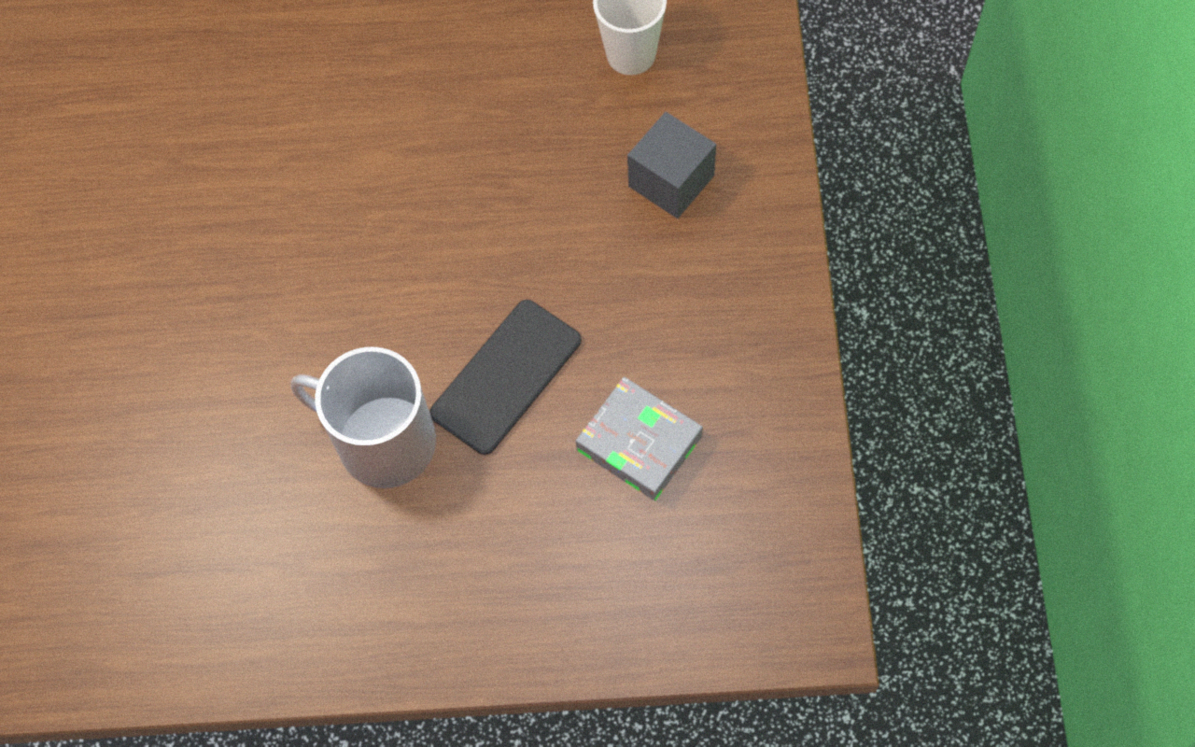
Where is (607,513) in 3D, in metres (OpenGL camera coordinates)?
(0.008, -0.120, -1.453)

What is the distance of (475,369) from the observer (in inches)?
59.12

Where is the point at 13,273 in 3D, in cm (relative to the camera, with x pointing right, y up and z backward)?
(-54.0, 9.3, -156.5)

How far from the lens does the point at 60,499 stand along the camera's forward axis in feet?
4.84

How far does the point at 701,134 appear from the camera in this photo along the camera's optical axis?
60.32 inches

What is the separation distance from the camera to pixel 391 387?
1474mm

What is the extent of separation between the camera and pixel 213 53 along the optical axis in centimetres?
165.4

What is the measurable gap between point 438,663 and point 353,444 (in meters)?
0.20

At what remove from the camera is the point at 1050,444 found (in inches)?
83.51

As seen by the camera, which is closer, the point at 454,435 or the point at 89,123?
the point at 454,435

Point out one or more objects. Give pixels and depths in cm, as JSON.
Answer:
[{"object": "phone", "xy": [505, 376], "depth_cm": 149.8}, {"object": "cup", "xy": [631, 43], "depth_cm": 156.7}]

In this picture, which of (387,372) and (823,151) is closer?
(387,372)

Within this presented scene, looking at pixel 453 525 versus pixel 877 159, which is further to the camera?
pixel 877 159

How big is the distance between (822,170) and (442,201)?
1.01 meters

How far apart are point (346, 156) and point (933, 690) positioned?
41.77 inches

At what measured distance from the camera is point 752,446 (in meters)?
1.47

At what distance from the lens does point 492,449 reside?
1.47 m

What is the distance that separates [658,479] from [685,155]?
0.986 feet
